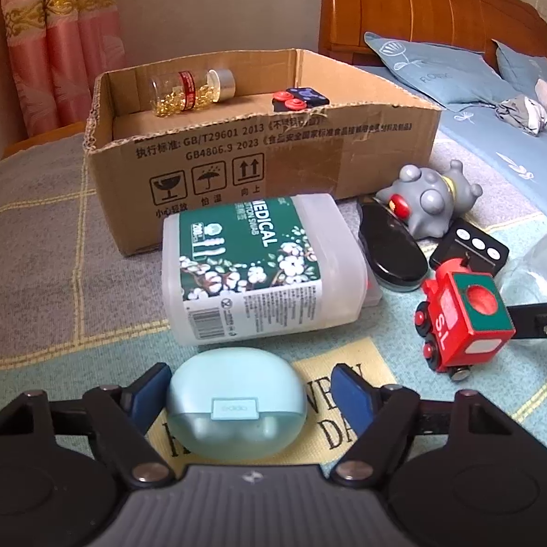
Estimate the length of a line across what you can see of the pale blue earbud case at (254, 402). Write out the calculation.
Actual span ≈ 5.4 cm
Endpoints: (166, 408), (305, 399)
Apparent span = √((305 − 166)² + (408 − 399)²) = 139 px
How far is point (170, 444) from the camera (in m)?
0.137
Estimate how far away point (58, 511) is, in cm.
4.3
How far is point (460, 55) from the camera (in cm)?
97.9
